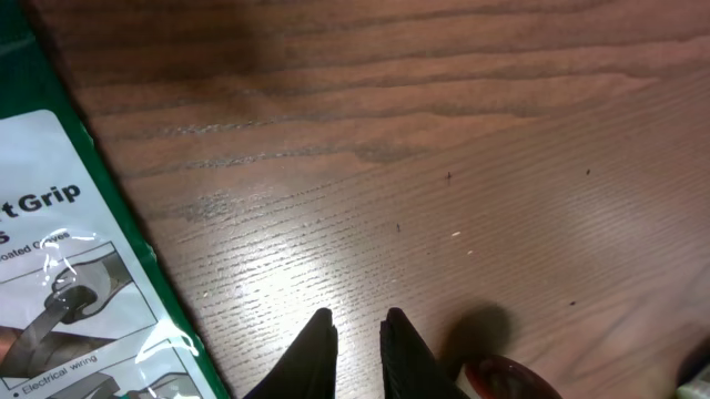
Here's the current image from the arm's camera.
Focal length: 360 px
<question>Find the distance between the spot at column 104, row 162 and the spot at column 265, row 321. [millimetres]</question>
<answer>100</answer>
<question>Check: the spot at column 440, row 350 nearer than 300 millimeters to camera? True or false?</question>
<answer>true</answer>
<question>which is nearer, the spot at column 416, row 318 or the spot at column 53, row 273</question>
<answer>spot at column 53, row 273</answer>
<question>Which lies at a shorter distance from the camera: the spot at column 265, row 321 or the spot at column 137, row 361?</question>
<answer>spot at column 137, row 361</answer>
<question>The spot at column 104, row 162 or the spot at column 345, row 74, farther from camera?</question>
<answer>spot at column 345, row 74</answer>
<question>Using depth, how far is the spot at column 440, row 350 from the spot at column 345, row 74? [millimetres]</question>
<answer>179</answer>
<question>Kindly provide the distance between the spot at column 416, row 318 and the spot at column 137, row 361. [millimetres]</question>
<answer>143</answer>
